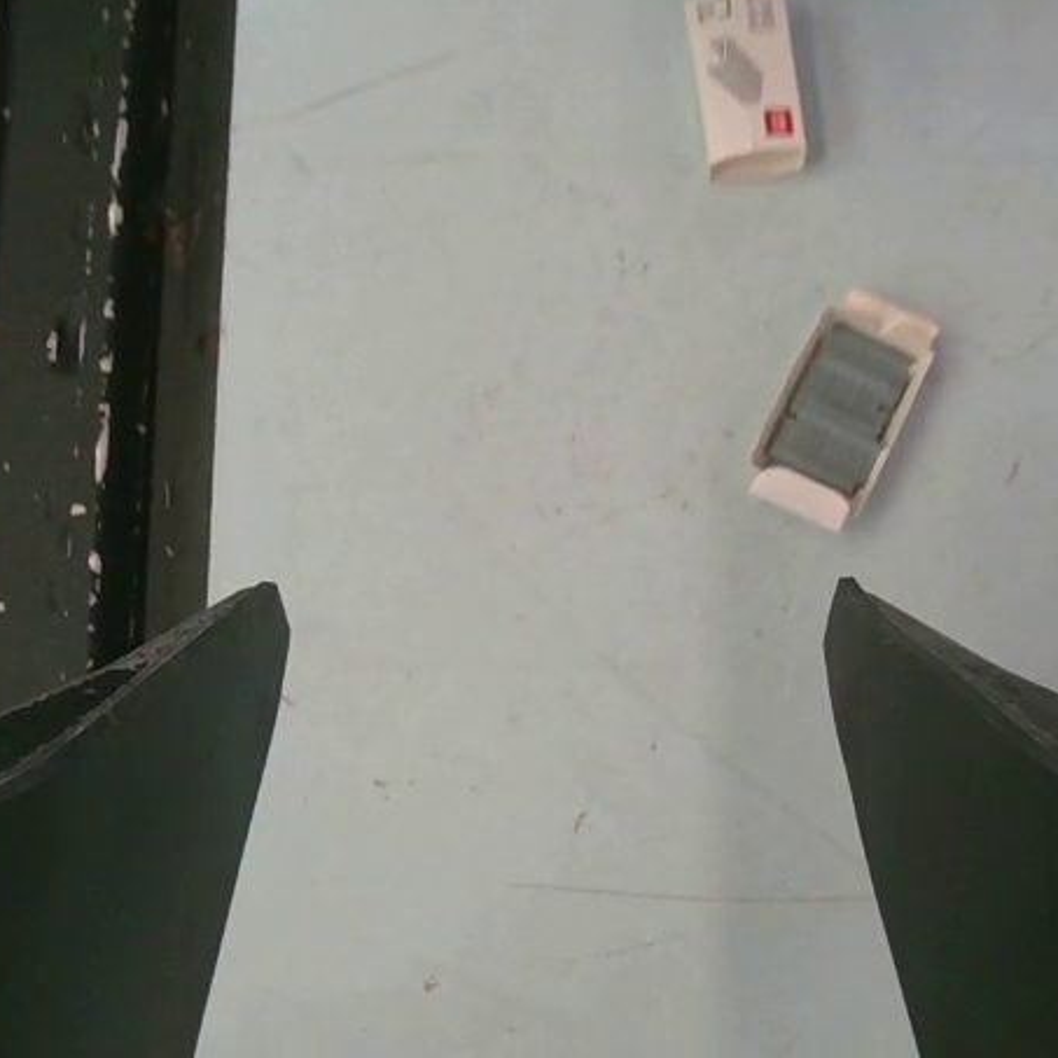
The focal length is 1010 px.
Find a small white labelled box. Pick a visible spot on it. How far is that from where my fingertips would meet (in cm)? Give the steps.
Where the fingertips would meet: pixel (551, 612), depth ≈ 14.9 cm
Small white labelled box: pixel (736, 17), depth ≈ 29.9 cm
Ahead = object depth − fingertip depth = 29.9 − 14.9 = 15.0 cm
Right of the fingertips ≈ 5.4 cm
Down from the fingertips ≈ -16.0 cm
Distance = √(ahead² + right² + down²) = √(15.0² + 5.4² + (-16.0)²) = 22.6 cm
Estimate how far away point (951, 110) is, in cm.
31.2
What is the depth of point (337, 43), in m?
0.328
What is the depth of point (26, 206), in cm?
32.6
